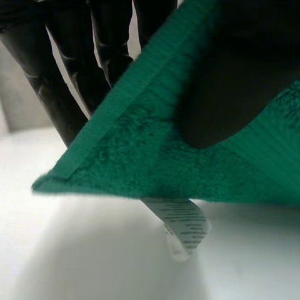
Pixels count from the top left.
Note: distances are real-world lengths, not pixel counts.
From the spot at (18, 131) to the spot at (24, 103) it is three inches.
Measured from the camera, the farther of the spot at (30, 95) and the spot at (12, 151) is the spot at (30, 95).
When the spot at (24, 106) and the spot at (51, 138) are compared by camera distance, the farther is the spot at (24, 106).
